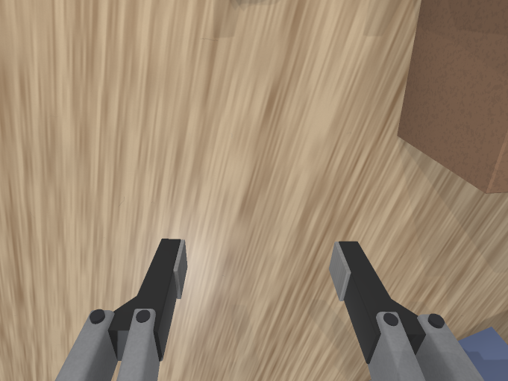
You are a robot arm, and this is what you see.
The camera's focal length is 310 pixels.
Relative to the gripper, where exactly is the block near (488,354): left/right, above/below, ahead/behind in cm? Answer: 22.1 centimetres right; 18.0 centimetres down; 6.1 centimetres forward.
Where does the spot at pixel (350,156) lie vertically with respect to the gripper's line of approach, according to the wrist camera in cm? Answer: 0.7 centimetres up.
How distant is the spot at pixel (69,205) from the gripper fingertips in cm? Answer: 16.3 centimetres.
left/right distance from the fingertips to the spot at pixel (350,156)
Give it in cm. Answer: 6.9 centimetres right.
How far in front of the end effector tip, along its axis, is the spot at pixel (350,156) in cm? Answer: 9.0 centimetres.
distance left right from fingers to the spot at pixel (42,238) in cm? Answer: 16.5 centimetres left.
